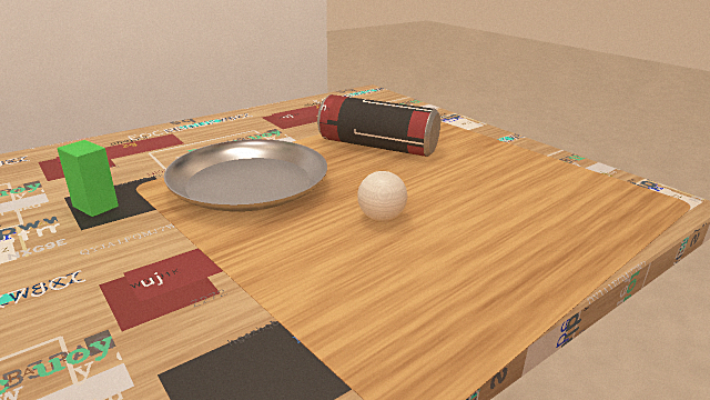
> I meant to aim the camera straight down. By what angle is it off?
63 degrees
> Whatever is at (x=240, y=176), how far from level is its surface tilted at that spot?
0 degrees
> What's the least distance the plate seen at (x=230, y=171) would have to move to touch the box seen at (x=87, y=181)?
42mm
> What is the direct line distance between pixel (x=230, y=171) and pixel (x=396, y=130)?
181mm
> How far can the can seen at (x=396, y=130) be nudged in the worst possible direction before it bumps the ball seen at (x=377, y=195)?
110mm
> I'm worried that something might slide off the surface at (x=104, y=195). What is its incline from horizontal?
90 degrees
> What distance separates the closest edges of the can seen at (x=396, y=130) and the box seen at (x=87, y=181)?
231mm
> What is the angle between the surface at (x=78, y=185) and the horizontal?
89 degrees
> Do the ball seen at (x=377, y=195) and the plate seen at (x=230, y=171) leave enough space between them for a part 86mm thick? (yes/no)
no
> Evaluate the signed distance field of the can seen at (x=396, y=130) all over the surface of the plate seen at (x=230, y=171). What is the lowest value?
50mm
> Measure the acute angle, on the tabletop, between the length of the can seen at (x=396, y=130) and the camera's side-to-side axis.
24 degrees
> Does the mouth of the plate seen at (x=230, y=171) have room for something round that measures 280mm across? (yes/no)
no
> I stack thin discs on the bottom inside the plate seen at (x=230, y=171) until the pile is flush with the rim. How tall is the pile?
15mm
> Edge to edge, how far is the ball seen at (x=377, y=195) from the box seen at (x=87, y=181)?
215mm
